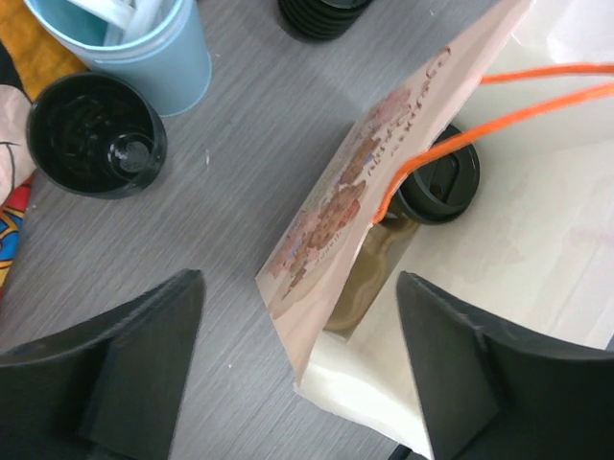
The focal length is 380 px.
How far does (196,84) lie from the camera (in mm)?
361

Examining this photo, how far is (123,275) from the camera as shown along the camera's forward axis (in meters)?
0.387

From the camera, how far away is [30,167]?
32.7cm

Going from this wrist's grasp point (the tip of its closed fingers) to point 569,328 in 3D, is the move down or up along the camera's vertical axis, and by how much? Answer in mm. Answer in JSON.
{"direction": "down", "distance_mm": 30}

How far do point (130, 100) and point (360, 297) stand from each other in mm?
274

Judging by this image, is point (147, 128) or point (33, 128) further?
point (147, 128)

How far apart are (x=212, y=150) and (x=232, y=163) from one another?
25 millimetres

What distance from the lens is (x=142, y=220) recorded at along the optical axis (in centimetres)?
38.9

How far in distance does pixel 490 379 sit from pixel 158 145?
268 mm

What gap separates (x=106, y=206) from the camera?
384mm

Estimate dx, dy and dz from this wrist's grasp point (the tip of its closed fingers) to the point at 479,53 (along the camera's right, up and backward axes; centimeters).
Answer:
(7.9, 9.7, -1.5)

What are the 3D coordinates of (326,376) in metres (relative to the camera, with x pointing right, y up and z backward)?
(0.009, -0.067, -0.176)

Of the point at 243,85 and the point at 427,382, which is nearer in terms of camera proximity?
the point at 427,382

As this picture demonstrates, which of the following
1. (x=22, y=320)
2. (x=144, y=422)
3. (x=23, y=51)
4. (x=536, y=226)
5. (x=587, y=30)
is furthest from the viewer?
(x=22, y=320)

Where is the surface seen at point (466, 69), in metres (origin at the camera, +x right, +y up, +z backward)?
(0.071, 0.073, -0.167)

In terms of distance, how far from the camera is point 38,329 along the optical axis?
1.233ft

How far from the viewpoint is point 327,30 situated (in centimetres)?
38.0

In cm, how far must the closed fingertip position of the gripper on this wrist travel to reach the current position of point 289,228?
25.4

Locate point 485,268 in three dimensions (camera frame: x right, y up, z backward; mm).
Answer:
(125, -26, -262)

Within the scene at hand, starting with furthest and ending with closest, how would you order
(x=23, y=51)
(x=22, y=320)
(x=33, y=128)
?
(x=22, y=320) > (x=23, y=51) > (x=33, y=128)

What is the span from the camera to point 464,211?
32.5cm

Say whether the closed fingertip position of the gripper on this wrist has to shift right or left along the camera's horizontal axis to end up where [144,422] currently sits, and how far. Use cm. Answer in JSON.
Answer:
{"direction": "left", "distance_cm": 3.5}

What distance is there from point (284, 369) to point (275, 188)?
0.200 m

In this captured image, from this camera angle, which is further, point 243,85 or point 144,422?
point 243,85

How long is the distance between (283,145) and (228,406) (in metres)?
0.291

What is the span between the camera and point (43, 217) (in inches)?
14.74

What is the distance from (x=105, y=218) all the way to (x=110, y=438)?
35.7 centimetres
